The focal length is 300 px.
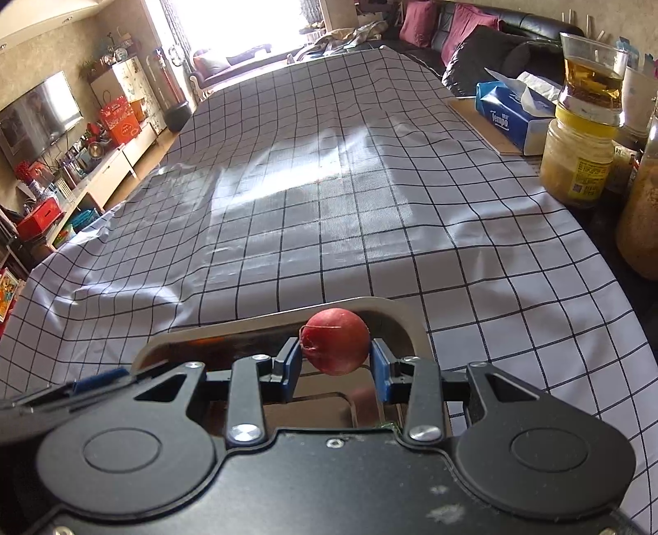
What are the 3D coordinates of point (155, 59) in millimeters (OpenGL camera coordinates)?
(-2356, 2722, -2749)

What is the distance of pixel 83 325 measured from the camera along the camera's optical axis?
31.8 centimetres

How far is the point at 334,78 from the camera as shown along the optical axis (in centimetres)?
55.5

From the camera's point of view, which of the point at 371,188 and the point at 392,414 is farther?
the point at 371,188

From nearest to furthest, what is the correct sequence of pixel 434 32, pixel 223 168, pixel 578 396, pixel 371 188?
1. pixel 578 396
2. pixel 371 188
3. pixel 223 168
4. pixel 434 32

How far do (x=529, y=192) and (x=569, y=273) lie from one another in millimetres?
120

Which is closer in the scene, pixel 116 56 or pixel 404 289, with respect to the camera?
pixel 404 289

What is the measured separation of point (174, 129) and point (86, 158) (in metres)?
1.21

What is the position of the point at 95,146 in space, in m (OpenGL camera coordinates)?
(-2.646, 1.346, -2.366)

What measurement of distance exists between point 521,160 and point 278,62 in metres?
3.93

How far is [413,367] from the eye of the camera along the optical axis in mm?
90

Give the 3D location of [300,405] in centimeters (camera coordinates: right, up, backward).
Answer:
(-2.8, -10.2, -21.3)

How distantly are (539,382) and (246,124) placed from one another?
0.64m

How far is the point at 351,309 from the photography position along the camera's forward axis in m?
0.22

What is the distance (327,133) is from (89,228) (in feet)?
1.57

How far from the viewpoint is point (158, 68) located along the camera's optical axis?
2846 millimetres

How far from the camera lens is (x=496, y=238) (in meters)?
0.27

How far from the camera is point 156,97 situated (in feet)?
10.15

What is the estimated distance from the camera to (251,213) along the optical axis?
0.35 m

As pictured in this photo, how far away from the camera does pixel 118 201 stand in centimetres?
231.0

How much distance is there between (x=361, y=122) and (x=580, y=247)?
15.09 inches

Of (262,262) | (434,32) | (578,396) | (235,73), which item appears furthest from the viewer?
(235,73)
